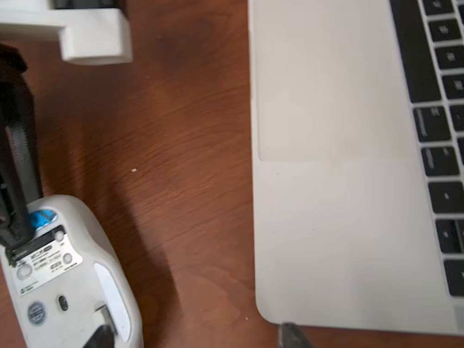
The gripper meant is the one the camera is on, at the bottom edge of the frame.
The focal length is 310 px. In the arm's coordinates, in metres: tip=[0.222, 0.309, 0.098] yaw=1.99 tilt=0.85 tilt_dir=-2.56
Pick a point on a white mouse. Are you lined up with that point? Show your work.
White mouse: pixel (65, 279)
Spot straight below the gripper: (231, 323)
Error right in the image: about -0.083 m
Error up in the image: about 0.020 m
Image right, in the arm's axes = (cos(yaw), sin(yaw)) = (cos(1.99), sin(1.99)) = (-0.407, 0.913)
Image up, in the arm's axes = (-sin(yaw), cos(yaw)) = (-0.913, -0.407)
Move = error right * image right + error up * image up = -0.083 * (-0.407, 0.913) + 0.020 * (-0.913, -0.407) = (0.016, -0.084) m
New position = tip + move = (0.222, 0.309) + (0.016, -0.084) = (0.238, 0.225) m
Length of the move = sqrt(0.016^2 + (-0.084)^2) = 0.086 m
Lined up (within 0.02 m)? 0.086 >= 0.02, so no
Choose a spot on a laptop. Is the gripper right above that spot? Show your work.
Laptop: pixel (453, 51)
Spot straight below the gripper: (231, 323)
Error right in the image: about 0.144 m
Error up in the image: about 0.145 m
Image right, in the arm's axes = (cos(yaw), sin(yaw)) = (cos(1.99), sin(1.99)) = (-0.407, 0.913)
Image up, in the arm's axes = (-sin(yaw), cos(yaw)) = (-0.913, -0.407)
Move = error right * image right + error up * image up = 0.144 * (-0.407, 0.913) + 0.145 * (-0.913, -0.407) = (-0.191, 0.072) m
New position = tip + move = (0.222, 0.309) + (-0.191, 0.072) = (0.031, 0.381) m
Length of the move = sqrt((-0.191)^2 + 0.072^2) = 0.204 m
Lined up (within 0.02 m)? 0.204 >= 0.02, so no
